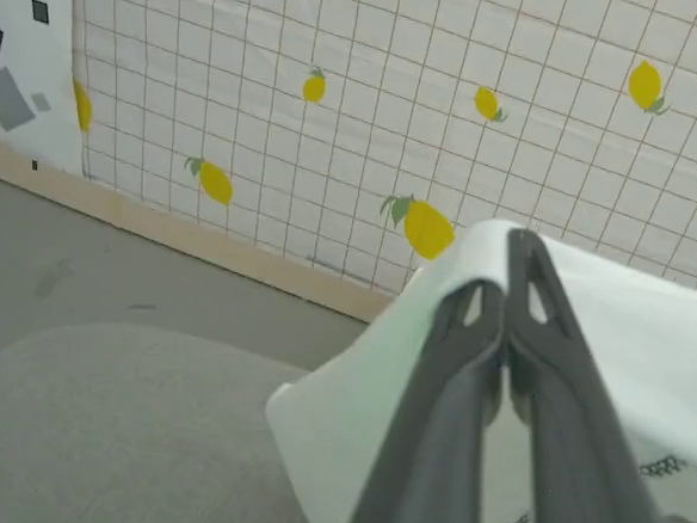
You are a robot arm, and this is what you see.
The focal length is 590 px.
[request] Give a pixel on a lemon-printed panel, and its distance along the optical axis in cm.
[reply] x=559, y=99, 70cm
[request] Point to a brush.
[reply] Not visible
